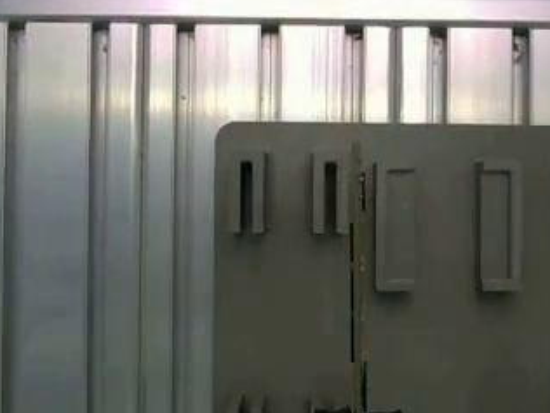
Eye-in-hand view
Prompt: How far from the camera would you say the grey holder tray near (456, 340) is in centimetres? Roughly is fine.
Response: 31 centimetres

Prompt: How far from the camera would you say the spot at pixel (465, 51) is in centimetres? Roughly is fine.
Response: 32 centimetres

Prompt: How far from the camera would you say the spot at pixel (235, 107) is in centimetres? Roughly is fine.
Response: 33 centimetres

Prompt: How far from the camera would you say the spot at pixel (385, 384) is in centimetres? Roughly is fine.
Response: 32 centimetres

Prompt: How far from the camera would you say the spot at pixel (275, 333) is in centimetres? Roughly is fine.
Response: 32 centimetres

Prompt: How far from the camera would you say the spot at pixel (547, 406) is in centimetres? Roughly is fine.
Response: 31 centimetres

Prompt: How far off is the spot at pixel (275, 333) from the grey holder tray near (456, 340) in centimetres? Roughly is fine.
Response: 8 centimetres

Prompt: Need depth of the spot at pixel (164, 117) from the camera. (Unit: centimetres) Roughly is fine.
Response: 33 centimetres

